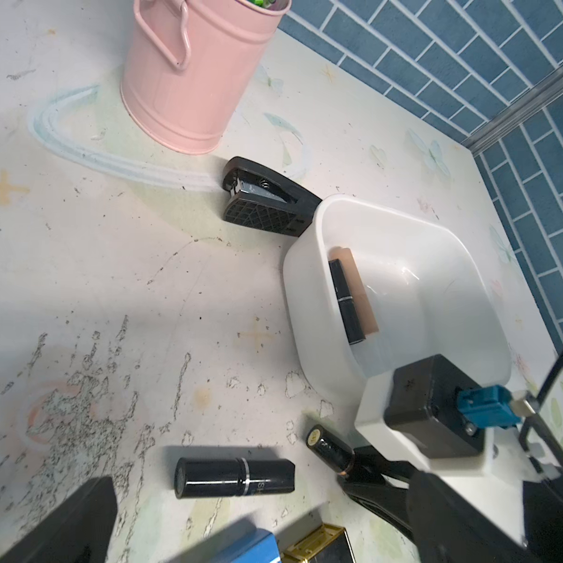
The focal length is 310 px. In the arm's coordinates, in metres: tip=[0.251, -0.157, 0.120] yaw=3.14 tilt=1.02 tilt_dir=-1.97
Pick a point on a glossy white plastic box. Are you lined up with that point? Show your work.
Glossy white plastic box: pixel (429, 253)
Spot straight below the gripper: (155, 471)
Error right in the image ≈ 0.272 m
Error up in the image ≈ 0.205 m
Image right, in the arm's axes = (cos(yaw), sin(yaw)) = (cos(3.14), sin(3.14)) = (-1.000, 0.002)
Image up, in the arm's axes = (-sin(yaw), cos(yaw)) = (-0.002, -1.000)
Move = error right · image right + error up · image up = 0.272 · (-1.000, 0.002) + 0.205 · (-0.002, -1.000) = (-0.272, -0.204) m
Target = tip + move = (0.251, -0.157) + (-0.272, -0.204) = (-0.021, -0.361) m
Distance to move = √((-0.272)² + (-0.204)²) = 0.340 m
Lined up (within 0.02 m)? 0.340 ≥ 0.02, so no
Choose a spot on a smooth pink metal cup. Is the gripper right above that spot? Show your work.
Smooth pink metal cup: pixel (191, 83)
Spot straight below the gripper: (155, 471)
Error right in the image ≈ -0.023 m (measured in the arm's xy plane; from this camera angle, the point appears right of the landing spot)
Error up in the image ≈ 0.229 m
Image right, in the arm's axes = (cos(yaw), sin(yaw)) = (cos(3.14), sin(3.14)) = (-1.000, 0.002)
Image up, in the arm's axes = (-sin(yaw), cos(yaw)) = (-0.002, -1.000)
Move = error right · image right + error up · image up = -0.023 · (-1.000, 0.002) + 0.229 · (-0.002, -1.000) = (0.023, -0.229) m
Target = tip + move = (0.251, -0.157) + (0.023, -0.229) = (0.274, -0.386) m
Distance to move = √(0.023² + (-0.229)²) = 0.230 m
Lined up (within 0.02 m)? 0.230 ≥ 0.02, so no
